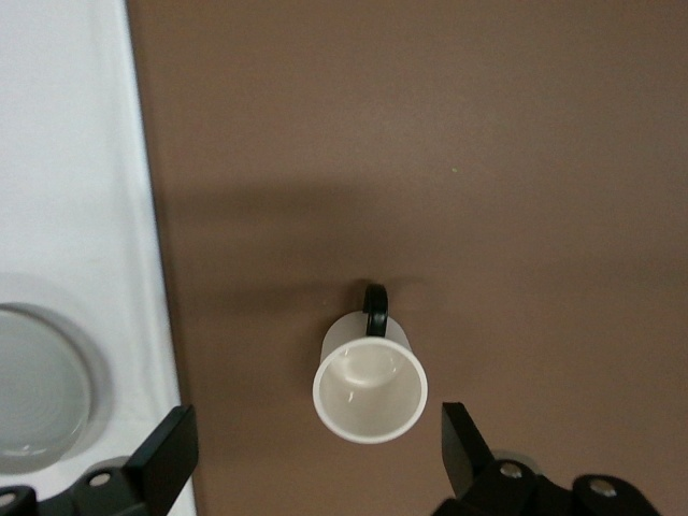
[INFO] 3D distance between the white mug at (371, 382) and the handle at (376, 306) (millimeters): 106
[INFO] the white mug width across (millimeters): 90
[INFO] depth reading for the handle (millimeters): 363
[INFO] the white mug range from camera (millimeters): 426
